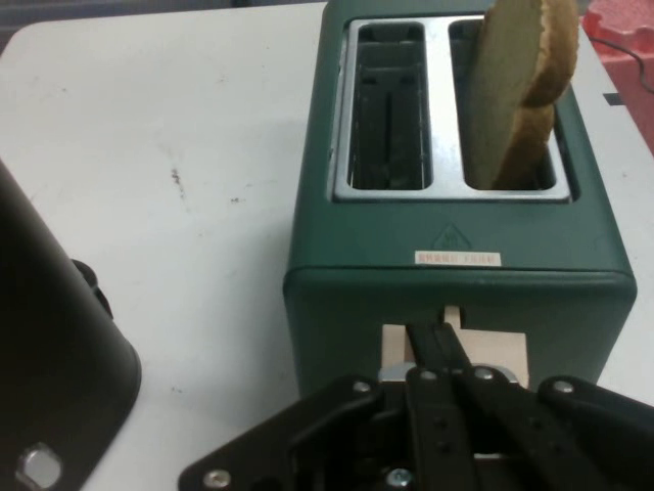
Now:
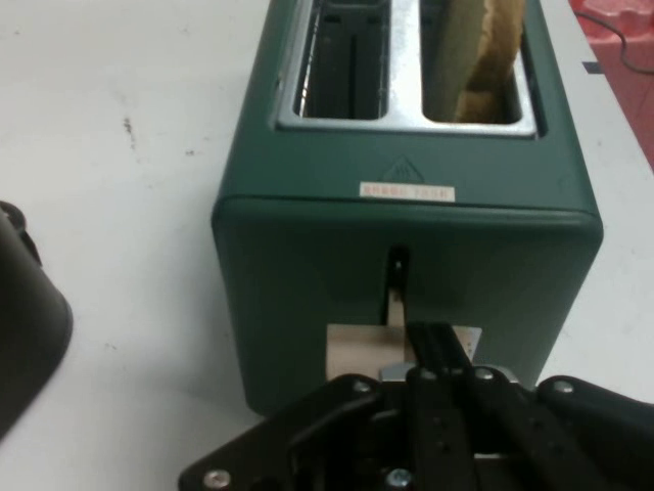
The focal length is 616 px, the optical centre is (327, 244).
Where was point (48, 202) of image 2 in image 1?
[108, 253]
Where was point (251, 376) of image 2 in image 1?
hidden
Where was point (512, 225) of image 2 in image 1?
[554, 286]
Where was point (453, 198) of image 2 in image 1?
[499, 263]
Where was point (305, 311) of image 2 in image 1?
[364, 362]
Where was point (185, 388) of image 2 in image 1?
[247, 428]
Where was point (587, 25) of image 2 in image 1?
[603, 44]
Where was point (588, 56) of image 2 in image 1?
[608, 88]
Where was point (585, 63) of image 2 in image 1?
[606, 95]
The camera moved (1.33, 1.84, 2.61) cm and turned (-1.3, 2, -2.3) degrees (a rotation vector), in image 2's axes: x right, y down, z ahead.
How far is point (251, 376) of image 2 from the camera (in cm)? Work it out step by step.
In image 1: hidden, so can't triangulate
Depth ≈ 27.5 cm
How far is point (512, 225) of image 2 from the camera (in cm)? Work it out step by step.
In image 1: (554, 286)
Lens distortion: small
Corrected for the turn = (554, 286) rotated by (1.3, -2, 2.3) degrees = (528, 280)
Shift in y = 280 − 225 = 55 px
Pixels from centre = 280 − 244 = 36 px
Depth = (focal length × move down − pixels from centre × move ahead) / shift = (616 × 1.84 − 36 × 2.61) / 55 = (1133.44 − 93.96) / 55 = 1039.48 / 55 = 18.9 cm
